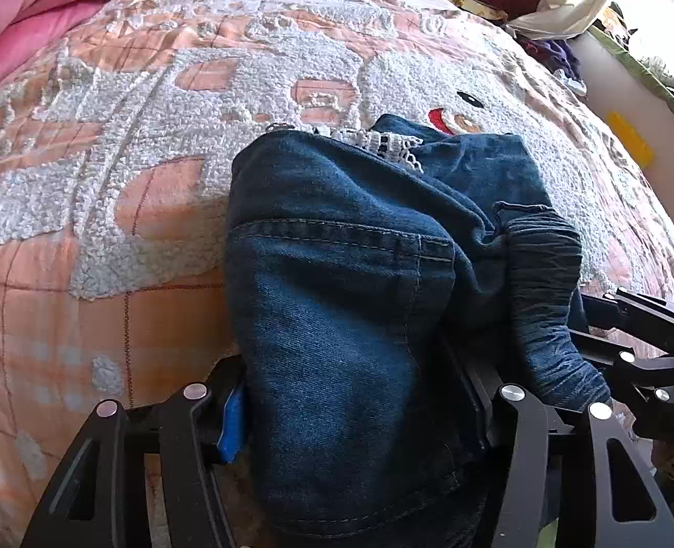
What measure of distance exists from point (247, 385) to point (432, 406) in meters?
0.058

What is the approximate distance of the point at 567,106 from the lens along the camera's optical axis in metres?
0.339

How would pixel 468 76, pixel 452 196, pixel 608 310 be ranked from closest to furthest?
pixel 452 196, pixel 608 310, pixel 468 76

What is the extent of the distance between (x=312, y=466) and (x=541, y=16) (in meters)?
1.926

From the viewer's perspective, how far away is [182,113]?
0.166 metres

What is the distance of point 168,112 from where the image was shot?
0.542 feet

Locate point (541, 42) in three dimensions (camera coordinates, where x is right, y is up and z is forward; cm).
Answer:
(98.3, 110.7, 98.9)

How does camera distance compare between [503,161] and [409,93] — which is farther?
[409,93]

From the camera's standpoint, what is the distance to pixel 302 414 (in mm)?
80

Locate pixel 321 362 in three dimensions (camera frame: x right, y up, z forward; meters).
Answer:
(-0.004, -0.024, 0.084)

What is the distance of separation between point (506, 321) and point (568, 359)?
0.096 ft

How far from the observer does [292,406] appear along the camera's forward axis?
80 mm

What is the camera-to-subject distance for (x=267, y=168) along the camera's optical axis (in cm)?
9.7

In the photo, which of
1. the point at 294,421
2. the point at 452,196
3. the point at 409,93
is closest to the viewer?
the point at 294,421

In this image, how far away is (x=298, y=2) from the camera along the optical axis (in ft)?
1.096

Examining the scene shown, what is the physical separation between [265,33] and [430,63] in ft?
0.585

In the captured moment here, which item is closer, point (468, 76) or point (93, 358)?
point (93, 358)

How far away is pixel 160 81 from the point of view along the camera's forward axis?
0.179 metres

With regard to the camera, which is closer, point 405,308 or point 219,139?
point 405,308

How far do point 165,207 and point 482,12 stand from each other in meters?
1.826

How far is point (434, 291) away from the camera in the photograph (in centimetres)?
8.9

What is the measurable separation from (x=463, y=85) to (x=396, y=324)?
0.299m

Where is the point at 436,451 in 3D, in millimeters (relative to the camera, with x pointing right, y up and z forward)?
(31, -58, 87)
